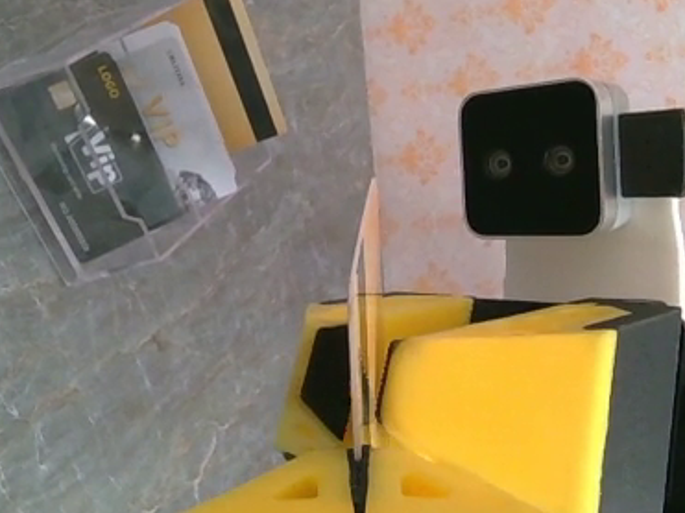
Depth reading at the spot at pixel [294, 462]? Tell me briefly.
87 millimetres or so.
Range to the spot at pixel [464, 45]? Answer in a sentence.
It's 745 millimetres away.
What's the range from the camera to the spot at pixel [176, 139]? Answer in a sentence.
The camera is 361 millimetres from the spot at pixel [176, 139].
In this image, is the spot at pixel [163, 63] over 700 millimetres away from the camera? Yes or no?
no
Out of the spot at pixel [656, 2] and the spot at pixel [552, 478], which one is the farther away? Tell me briefly.
The spot at pixel [656, 2], I'd say.
I'd like the distance from the camera to the spot at pixel [257, 23]. Answer in a sentence.
I'd say 534 millimetres.
Roughly how far is the spot at pixel [656, 2] from the spot at pixel [464, 45] in the actual scene? Tell me briefly.
Just about 187 millimetres.
